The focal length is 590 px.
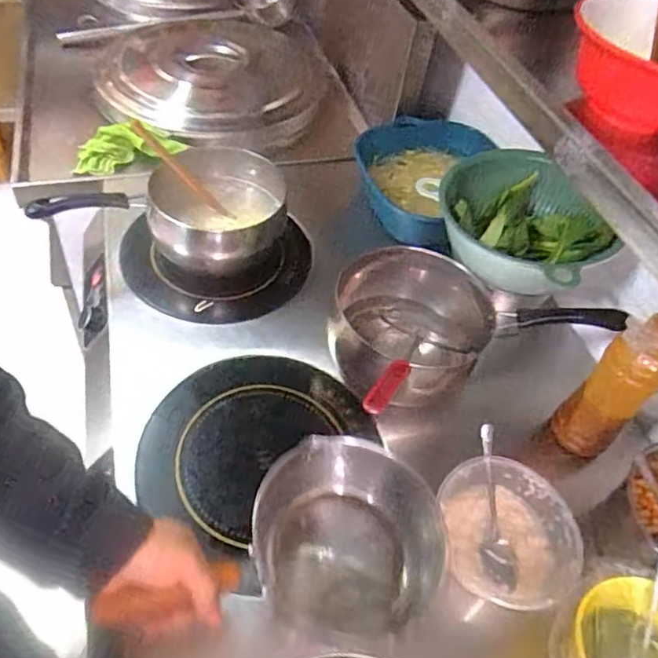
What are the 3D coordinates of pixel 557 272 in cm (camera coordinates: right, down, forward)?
(25.2, -6.4, 66.5)

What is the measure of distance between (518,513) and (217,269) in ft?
1.597

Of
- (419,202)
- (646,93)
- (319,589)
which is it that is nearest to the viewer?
(646,93)

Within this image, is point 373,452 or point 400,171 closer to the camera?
point 373,452

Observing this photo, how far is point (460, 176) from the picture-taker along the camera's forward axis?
2.697ft

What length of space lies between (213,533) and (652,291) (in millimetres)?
598

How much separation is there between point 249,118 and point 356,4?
0.288 meters

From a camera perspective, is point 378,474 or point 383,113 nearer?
point 378,474

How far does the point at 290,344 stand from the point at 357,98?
24.37 inches

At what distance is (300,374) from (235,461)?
0.493 ft

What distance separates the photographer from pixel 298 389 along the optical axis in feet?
2.484

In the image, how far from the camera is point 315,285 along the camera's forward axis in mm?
888

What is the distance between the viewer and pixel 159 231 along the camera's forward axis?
2.593 feet

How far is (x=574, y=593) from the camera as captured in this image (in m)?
0.575

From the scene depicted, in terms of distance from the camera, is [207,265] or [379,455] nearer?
[379,455]

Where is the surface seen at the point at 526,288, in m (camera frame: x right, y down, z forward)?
(0.235, -0.049, 0.717)

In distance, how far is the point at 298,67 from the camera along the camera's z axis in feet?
3.806

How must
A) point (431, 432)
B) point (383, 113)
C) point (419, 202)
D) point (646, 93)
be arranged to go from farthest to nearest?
point (383, 113) > point (419, 202) > point (431, 432) > point (646, 93)

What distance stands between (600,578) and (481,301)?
0.326 meters

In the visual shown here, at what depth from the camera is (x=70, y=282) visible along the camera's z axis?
101.3cm

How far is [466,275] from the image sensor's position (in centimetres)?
75.7

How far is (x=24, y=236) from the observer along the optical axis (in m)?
1.814

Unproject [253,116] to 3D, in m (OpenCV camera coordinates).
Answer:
(-0.141, -0.394, 1.063)
